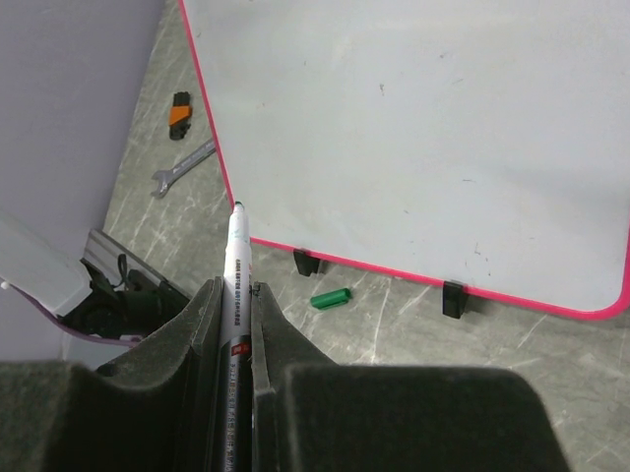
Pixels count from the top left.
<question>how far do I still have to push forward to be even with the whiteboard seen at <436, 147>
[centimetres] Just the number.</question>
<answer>15.1</answer>
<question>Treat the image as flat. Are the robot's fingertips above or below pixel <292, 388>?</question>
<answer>above</answer>
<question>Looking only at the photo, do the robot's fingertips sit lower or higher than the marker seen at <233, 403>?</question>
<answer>higher</answer>
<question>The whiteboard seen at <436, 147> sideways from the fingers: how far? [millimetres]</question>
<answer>right 130</answer>
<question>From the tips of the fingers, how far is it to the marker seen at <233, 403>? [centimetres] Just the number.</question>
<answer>5.2</answer>
